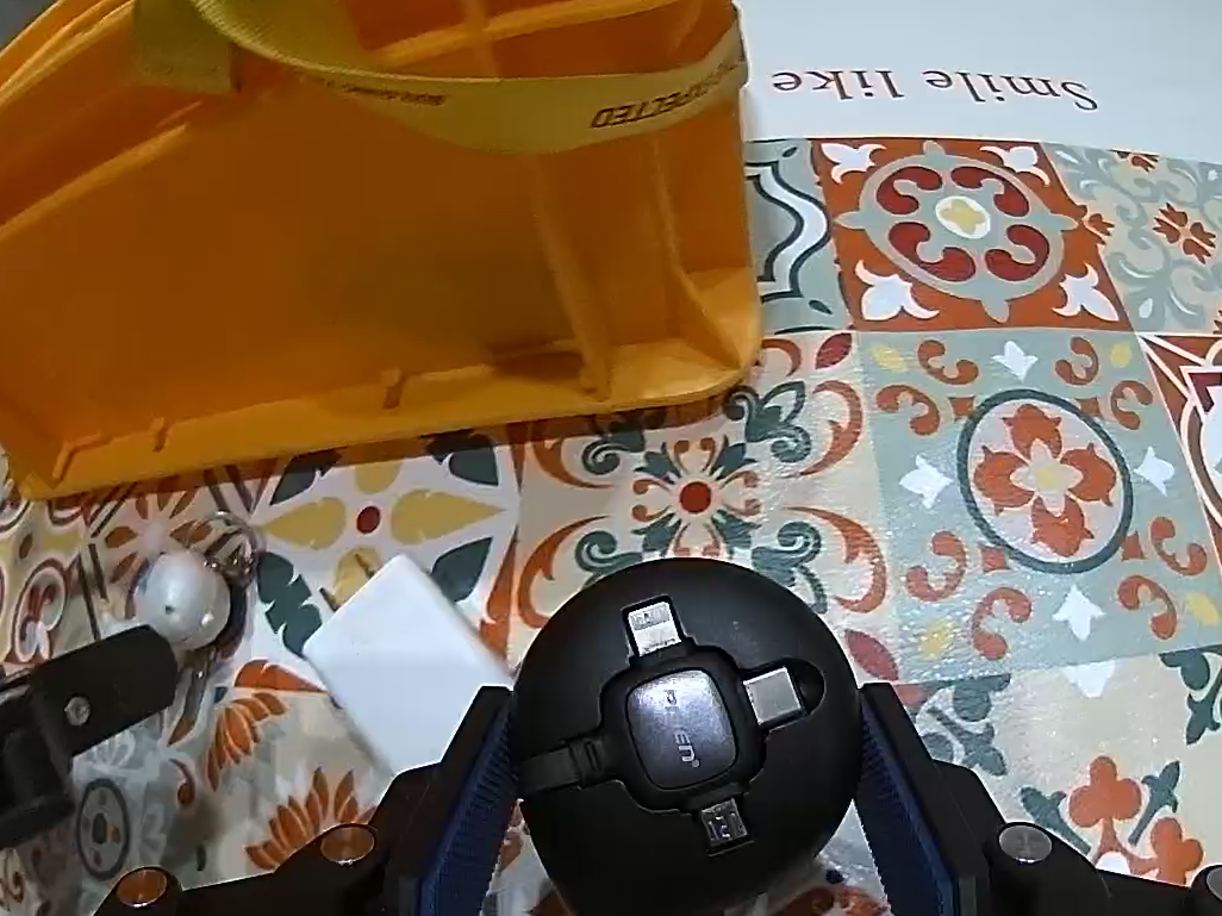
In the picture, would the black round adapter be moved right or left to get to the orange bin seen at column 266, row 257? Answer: Left.
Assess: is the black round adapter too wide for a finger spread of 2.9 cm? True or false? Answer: True.
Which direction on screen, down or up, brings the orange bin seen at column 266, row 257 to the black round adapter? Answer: Down.
